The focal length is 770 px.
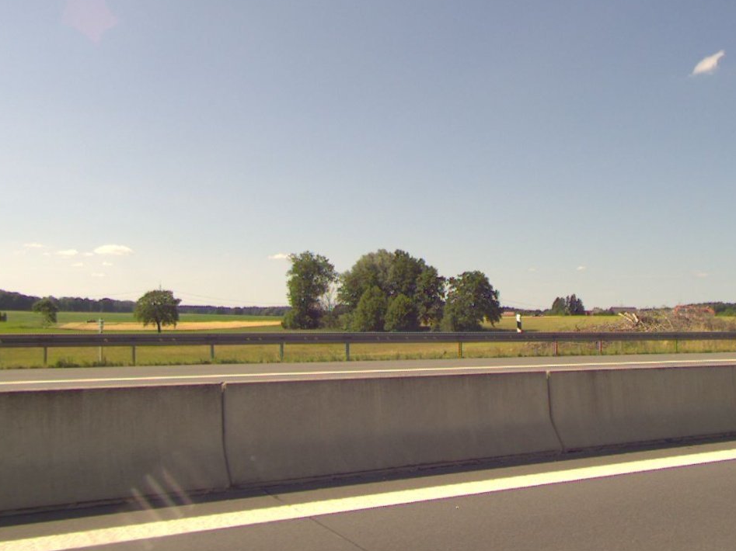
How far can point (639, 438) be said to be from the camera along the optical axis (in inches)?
322

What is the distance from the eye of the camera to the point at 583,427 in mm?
7943

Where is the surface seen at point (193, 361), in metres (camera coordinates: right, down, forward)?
(-4.12, 1.96, 18.01)

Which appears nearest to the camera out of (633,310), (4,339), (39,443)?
(39,443)

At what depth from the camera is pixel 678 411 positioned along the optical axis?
8.75 metres

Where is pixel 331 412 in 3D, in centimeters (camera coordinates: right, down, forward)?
(-32, 115, 661)

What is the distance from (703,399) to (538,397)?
8.60 feet

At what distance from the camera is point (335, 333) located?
2173 cm

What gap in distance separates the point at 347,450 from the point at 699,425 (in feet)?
15.2

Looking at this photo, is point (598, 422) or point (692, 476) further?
point (598, 422)

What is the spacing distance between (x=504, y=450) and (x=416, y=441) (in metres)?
0.99

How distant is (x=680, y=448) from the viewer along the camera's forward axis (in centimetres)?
767

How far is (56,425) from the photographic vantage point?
18.0ft

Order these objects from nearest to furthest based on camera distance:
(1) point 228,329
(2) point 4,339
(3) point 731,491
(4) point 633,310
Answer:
(3) point 731,491
(2) point 4,339
(1) point 228,329
(4) point 633,310

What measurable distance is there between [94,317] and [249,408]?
1445 cm

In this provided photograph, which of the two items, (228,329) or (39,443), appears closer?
(39,443)

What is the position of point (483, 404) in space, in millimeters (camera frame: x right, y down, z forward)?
(1134, 1225, 7479)

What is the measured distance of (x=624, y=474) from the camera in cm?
663

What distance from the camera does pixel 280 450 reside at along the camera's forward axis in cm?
626

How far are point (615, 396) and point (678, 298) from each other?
48.2 metres

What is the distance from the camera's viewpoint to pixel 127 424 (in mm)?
5729

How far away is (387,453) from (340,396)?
0.65 metres

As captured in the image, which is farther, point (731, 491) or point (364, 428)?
point (364, 428)
